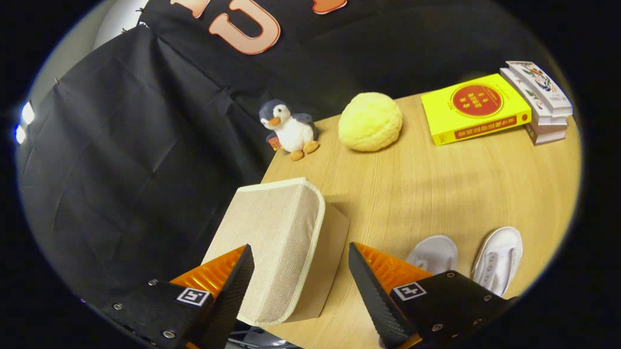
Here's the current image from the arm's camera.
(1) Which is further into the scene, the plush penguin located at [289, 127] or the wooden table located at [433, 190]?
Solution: The plush penguin
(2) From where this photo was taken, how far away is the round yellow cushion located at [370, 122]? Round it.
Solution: 41 cm
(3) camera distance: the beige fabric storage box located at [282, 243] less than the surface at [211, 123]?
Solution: Yes
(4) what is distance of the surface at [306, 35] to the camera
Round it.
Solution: 50 cm
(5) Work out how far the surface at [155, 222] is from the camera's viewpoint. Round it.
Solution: 65 cm
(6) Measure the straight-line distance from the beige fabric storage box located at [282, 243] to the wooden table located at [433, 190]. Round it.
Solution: 30 cm
